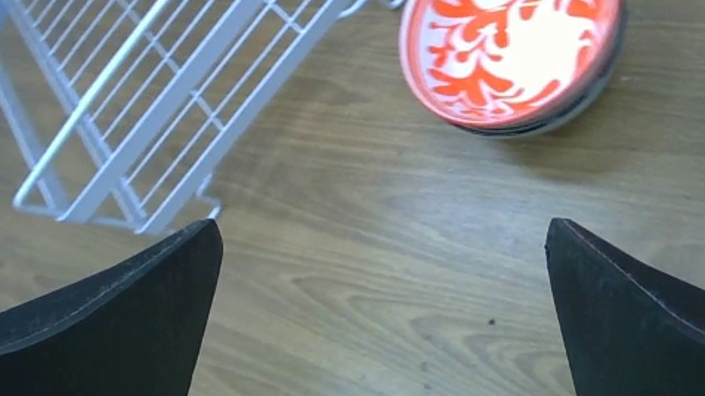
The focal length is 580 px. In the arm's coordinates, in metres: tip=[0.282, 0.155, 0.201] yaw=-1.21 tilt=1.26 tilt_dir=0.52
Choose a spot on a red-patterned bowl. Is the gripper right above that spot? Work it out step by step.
Red-patterned bowl: pixel (516, 34)
Where the gripper would land: (555, 300)
Gap right in the picture ≈ 0.002 m
Gap up in the picture ≈ 0.141 m
Picture right, in the arm's axes = (cos(yaw), sin(yaw)) = (cos(-1.21), sin(-1.21)) = (0.353, -0.936)
Picture up, in the arm's axes = (-sin(yaw), cos(yaw)) = (0.936, 0.353)
Move = gap right × picture right + gap up × picture up = 0.002 × (0.353, -0.936) + 0.141 × (0.936, 0.353) = (0.133, 0.048) m
Target = tip + move = (0.282, 0.155) + (0.133, 0.048) = (0.415, 0.203) m
Distance to move = √(0.133² + 0.048²) = 0.141 m
Lined up (within 0.02 m)? 0.141 ≥ 0.02, so no
